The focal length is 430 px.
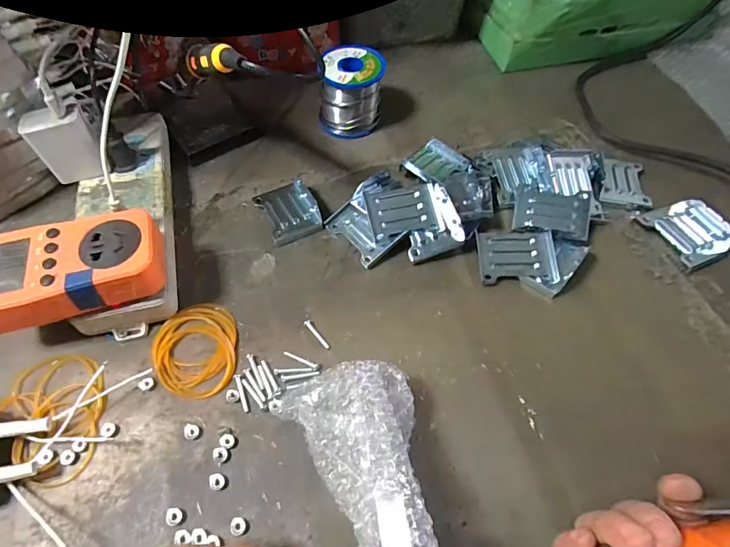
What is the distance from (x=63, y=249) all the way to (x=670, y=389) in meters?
0.434

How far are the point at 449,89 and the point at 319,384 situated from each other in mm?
380

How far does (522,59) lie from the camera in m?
0.507

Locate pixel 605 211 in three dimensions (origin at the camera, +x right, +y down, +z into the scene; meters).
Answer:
(0.212, -0.056, 0.412)

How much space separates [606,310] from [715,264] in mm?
104

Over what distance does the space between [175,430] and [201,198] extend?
8.35 inches

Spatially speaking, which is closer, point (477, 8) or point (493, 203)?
point (493, 203)

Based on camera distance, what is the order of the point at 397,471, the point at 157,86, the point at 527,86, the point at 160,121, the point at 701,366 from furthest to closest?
1. the point at 527,86
2. the point at 157,86
3. the point at 160,121
4. the point at 701,366
5. the point at 397,471

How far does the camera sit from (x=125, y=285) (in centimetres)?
27.6

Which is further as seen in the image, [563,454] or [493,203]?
[493,203]

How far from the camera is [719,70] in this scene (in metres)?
0.514

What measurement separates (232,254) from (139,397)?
0.134 meters

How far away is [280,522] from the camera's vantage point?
0.257 meters

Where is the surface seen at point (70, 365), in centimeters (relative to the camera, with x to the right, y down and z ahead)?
(-21.5, 6.7, 29.4)

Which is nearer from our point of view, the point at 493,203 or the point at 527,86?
the point at 493,203

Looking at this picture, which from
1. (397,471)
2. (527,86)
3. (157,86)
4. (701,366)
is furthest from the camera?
(527,86)

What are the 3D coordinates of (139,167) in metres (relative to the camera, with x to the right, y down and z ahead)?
(-0.204, -0.095, 0.368)

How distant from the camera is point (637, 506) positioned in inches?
8.96

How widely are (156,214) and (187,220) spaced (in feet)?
0.119

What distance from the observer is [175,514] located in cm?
25.0

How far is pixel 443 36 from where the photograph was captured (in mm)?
553

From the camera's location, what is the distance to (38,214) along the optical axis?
37.4cm

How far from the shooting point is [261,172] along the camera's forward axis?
41.8cm
